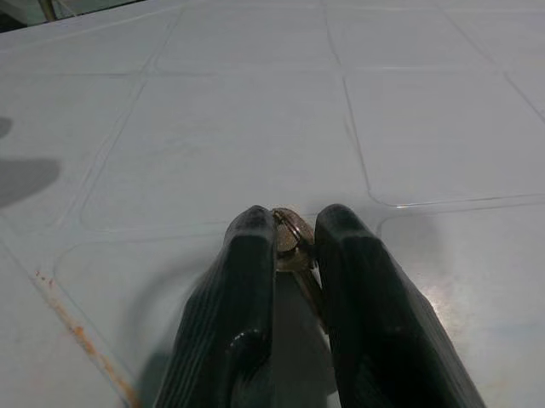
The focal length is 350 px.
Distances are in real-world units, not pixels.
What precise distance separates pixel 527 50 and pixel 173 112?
22.3 cm

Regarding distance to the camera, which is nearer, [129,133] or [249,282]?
[249,282]

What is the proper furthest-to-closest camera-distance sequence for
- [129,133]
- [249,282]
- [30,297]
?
[129,133] → [30,297] → [249,282]

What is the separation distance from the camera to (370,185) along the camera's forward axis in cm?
13.3

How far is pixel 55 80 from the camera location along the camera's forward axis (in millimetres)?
175

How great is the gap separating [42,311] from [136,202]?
0.044m

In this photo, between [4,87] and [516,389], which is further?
[4,87]

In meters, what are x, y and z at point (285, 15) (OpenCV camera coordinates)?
(0.008, -0.131, 0.239)

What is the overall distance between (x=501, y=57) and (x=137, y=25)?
231 mm

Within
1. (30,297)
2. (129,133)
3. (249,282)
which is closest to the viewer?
(249,282)

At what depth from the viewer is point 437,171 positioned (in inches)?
5.52

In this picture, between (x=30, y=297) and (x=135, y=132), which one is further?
(x=135, y=132)

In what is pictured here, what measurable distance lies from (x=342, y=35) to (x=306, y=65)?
0.165 feet

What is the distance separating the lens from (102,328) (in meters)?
0.094

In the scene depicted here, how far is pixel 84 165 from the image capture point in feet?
0.444

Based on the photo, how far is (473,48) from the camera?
0.217m

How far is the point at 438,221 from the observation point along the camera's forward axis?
0.123m

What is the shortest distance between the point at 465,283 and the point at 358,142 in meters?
0.071

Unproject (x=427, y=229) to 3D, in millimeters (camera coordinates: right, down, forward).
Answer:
(54, 9, 120)

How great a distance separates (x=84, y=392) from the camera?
0.273 ft

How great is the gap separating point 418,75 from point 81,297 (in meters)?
0.192

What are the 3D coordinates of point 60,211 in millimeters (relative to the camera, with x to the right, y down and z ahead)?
(-75, 3, 120)

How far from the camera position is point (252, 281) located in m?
0.065
